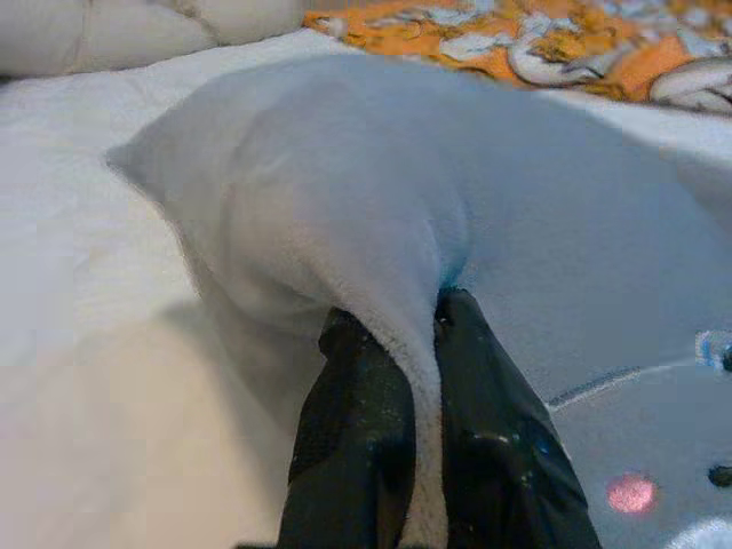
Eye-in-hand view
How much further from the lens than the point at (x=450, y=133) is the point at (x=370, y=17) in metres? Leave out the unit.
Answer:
1.041
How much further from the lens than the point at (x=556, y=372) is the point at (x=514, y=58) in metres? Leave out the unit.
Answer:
0.694
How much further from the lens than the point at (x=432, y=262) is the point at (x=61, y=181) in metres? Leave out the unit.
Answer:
0.557
